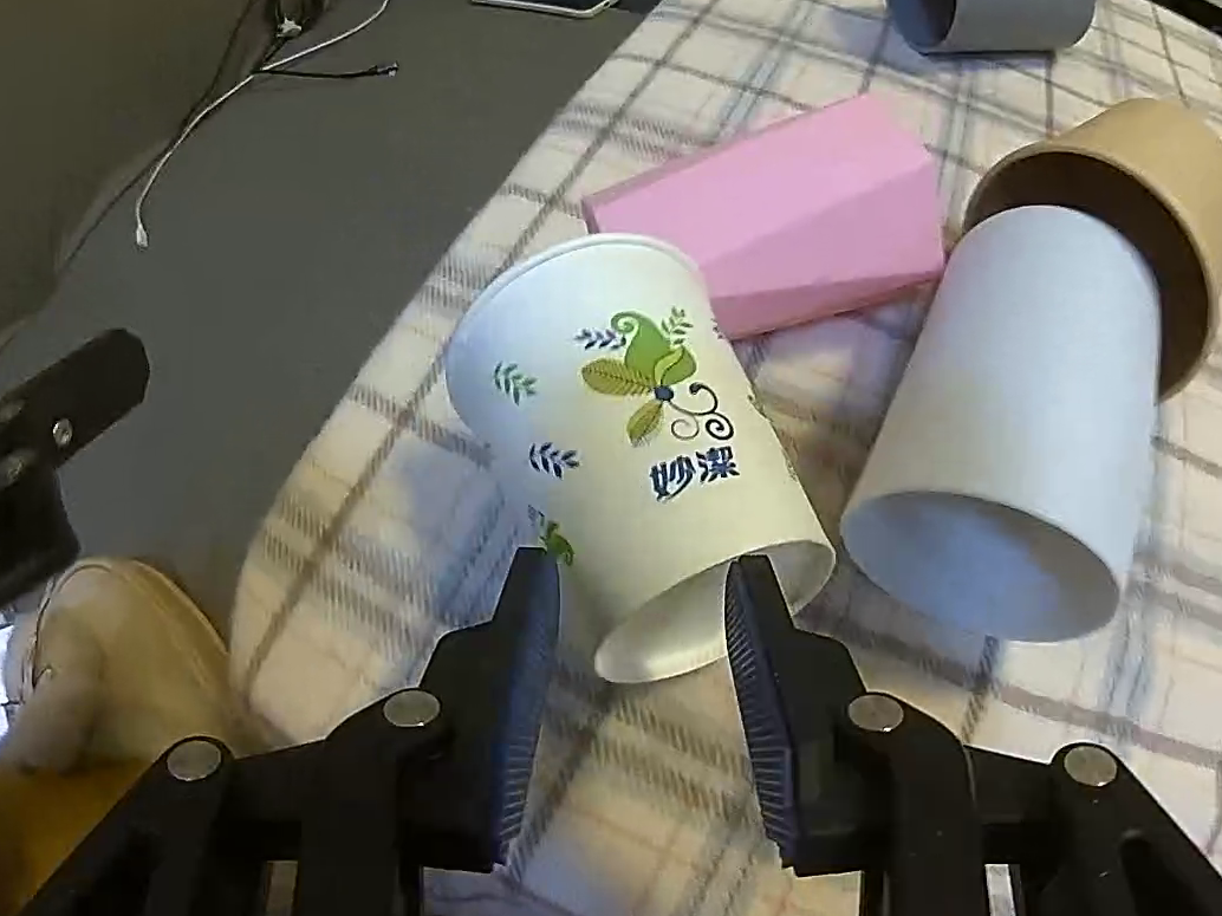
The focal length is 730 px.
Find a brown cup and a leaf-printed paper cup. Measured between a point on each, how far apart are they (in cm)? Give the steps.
Brown cup: pixel (1144, 163), depth ~ 15.6 cm
Leaf-printed paper cup: pixel (592, 365), depth ~ 14.4 cm
Difference across the image ~ 15.6 cm
Depth difference = 15.6 - 14.4 = 1.2 cm
Distance = sqrt(difference across the image**2 + depth difference**2) = sqrt(15.6**2 + 1.2**2) = 15.6 cm
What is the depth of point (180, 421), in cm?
46.4
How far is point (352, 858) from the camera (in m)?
0.05
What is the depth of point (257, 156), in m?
0.62
